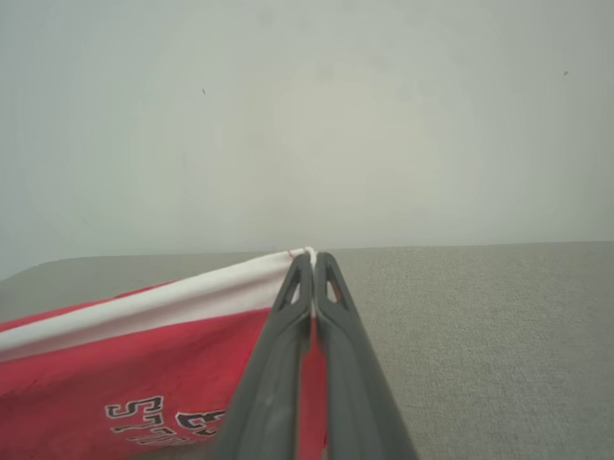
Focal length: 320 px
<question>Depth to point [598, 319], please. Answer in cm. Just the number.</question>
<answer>25.1</answer>
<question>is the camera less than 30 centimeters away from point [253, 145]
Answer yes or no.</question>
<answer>no</answer>
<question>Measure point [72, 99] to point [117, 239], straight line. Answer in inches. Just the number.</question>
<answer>12.1</answer>
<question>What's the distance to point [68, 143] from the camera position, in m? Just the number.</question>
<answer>0.723</answer>
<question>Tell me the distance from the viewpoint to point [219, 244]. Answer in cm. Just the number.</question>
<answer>70.5</answer>
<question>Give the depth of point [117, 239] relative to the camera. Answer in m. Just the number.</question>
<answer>0.776</answer>
